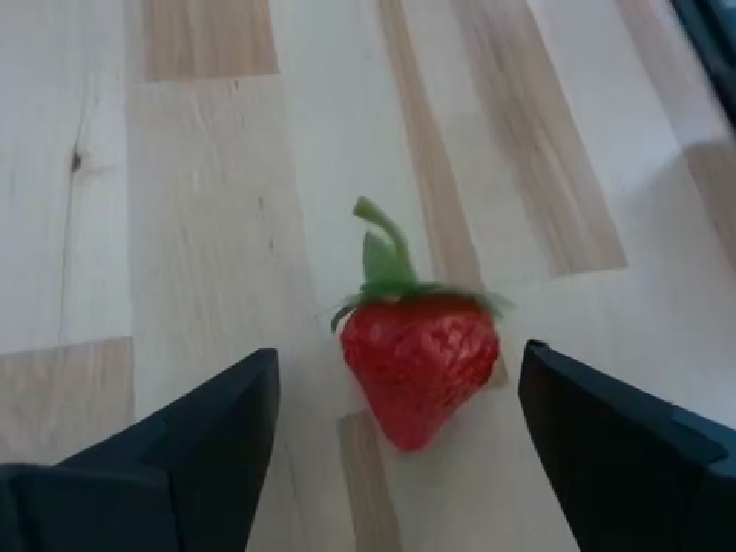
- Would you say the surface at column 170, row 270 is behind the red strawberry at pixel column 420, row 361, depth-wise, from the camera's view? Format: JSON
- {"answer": true}
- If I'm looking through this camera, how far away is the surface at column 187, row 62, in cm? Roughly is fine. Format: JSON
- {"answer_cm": 14}
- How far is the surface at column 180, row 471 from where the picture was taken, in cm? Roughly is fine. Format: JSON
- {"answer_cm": 6}
